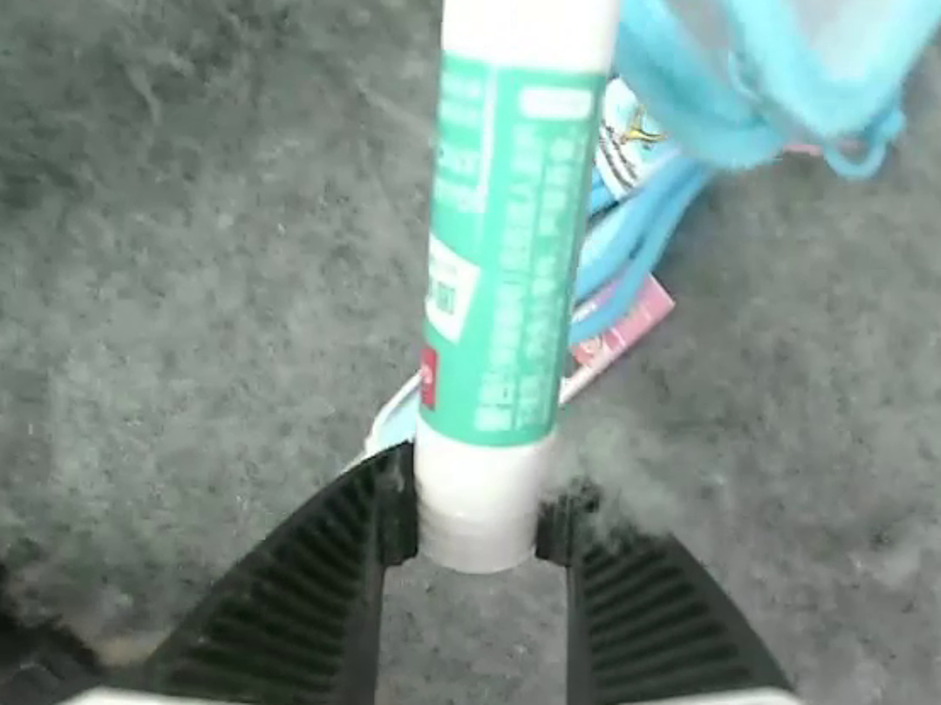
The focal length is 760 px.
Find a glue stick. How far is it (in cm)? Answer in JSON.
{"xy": [531, 7], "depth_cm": 8.5}
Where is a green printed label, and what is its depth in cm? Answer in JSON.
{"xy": [516, 126], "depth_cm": 9.1}
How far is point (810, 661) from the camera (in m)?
0.251
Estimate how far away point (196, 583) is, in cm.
22.1
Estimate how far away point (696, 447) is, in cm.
23.5
